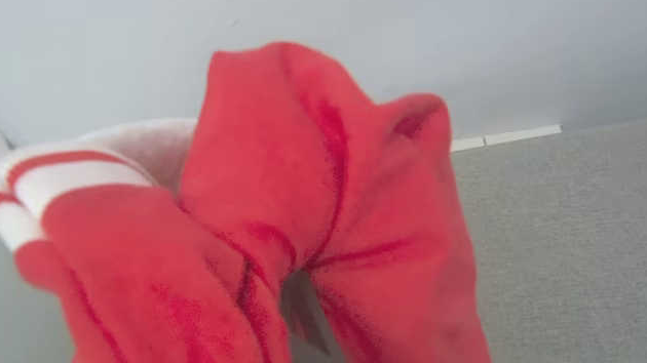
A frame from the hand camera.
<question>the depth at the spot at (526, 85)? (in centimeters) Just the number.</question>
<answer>57.0</answer>
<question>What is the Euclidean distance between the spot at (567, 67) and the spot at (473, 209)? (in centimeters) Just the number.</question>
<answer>25.8</answer>
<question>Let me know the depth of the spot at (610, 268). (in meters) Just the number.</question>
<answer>0.331</answer>
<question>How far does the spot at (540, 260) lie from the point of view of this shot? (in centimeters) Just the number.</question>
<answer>34.5</answer>
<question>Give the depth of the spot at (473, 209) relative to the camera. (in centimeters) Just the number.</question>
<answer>38.4</answer>
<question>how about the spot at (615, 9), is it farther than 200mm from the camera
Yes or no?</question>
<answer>yes</answer>
